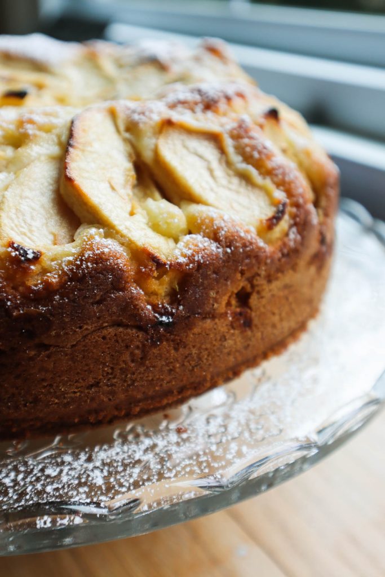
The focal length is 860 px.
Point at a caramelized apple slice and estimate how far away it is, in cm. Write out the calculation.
Position in the image: (106, 181)
Opposite edges: (75, 118), (162, 257)
Size in pixels = √((162 − 75)² + (257 − 118)²) = 164 px
Physical size ≈ 5.0 cm
Depth = focal length × physical size ÷ size in pixels = 860 × 5.0 ÷ 164 = 26.2 cm
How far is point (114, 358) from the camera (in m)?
0.259
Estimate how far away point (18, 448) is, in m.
0.257
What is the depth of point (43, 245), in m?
0.249
